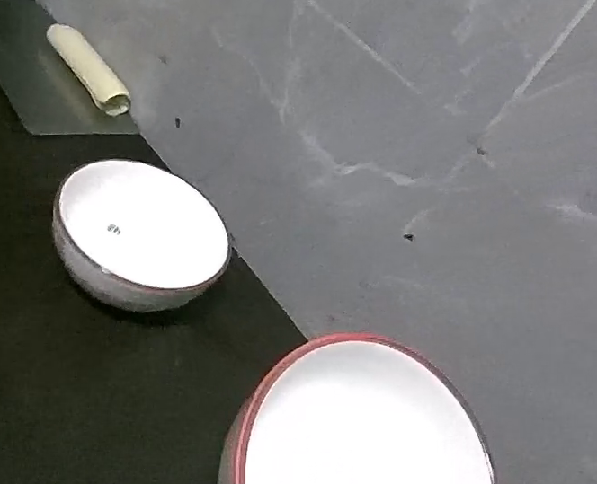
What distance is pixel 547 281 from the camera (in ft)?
0.924

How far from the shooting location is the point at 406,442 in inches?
7.56

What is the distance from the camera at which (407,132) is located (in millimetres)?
315

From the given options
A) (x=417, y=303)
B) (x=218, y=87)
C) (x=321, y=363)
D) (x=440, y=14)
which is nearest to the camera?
(x=321, y=363)

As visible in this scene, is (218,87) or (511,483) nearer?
(511,483)

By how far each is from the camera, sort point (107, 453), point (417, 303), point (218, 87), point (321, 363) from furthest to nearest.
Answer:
1. point (218, 87)
2. point (417, 303)
3. point (107, 453)
4. point (321, 363)

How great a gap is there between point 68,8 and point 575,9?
0.364 meters

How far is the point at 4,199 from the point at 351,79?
0.619 ft

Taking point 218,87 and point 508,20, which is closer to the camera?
point 508,20

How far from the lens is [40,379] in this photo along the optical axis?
0.268 m

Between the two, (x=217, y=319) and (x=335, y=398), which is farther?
(x=217, y=319)

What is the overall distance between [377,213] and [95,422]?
0.167m

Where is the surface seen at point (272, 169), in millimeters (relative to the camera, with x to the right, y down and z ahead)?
(-14, -40, 370)

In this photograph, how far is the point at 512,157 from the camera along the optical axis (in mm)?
283

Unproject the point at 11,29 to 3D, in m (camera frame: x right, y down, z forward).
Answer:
(-0.204, -0.161, 0.440)

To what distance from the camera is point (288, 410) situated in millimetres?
180

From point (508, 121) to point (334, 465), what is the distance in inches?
6.85

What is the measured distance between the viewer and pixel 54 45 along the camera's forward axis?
0.440 meters

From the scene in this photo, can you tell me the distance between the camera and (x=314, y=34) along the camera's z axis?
1.106 ft

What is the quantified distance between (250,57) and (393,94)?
0.093 m

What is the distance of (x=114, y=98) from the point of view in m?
0.425

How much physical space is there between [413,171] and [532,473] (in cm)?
15.7

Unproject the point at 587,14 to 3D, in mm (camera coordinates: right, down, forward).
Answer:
(118, -98, 249)
